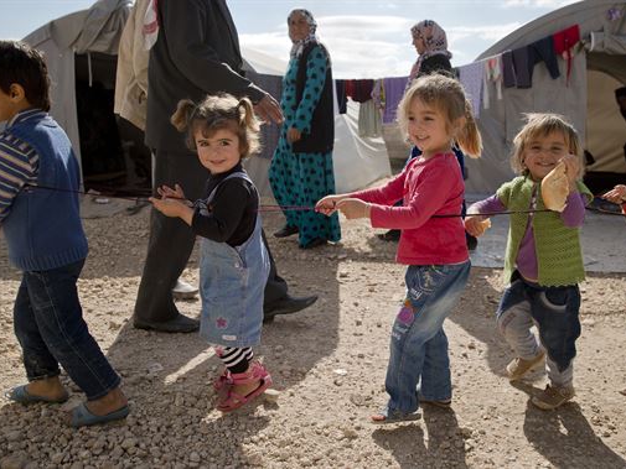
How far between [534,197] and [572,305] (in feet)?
1.61

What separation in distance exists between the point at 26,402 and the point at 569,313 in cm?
237

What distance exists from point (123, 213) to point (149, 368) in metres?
5.17

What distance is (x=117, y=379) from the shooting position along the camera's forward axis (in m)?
2.77

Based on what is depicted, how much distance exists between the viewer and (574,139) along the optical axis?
268 cm

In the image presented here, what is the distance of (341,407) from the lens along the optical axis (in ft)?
9.65

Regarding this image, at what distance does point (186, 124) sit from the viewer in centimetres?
272

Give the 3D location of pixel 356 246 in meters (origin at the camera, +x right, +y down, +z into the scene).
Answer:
(0.41, 0.12, 6.21)

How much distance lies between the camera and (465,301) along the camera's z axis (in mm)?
4655

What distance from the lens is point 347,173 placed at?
9.81m

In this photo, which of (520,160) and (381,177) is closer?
(520,160)

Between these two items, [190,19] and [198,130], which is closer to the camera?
[198,130]

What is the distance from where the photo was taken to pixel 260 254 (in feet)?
9.02

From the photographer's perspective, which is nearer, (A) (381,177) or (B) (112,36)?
(B) (112,36)

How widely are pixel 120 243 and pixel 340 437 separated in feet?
14.7

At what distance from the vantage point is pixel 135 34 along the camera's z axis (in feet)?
12.0

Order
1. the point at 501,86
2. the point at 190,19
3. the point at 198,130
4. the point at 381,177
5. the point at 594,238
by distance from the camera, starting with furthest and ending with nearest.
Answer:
the point at 381,177 > the point at 501,86 > the point at 594,238 > the point at 190,19 > the point at 198,130

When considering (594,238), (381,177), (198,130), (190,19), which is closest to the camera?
(198,130)

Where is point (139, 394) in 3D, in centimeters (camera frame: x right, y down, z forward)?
(-78, 72, 303)

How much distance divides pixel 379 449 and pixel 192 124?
1.49 m

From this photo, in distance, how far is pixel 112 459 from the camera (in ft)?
8.28

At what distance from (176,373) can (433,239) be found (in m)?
1.50

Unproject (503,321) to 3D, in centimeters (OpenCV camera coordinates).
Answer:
(85, 39, 290)
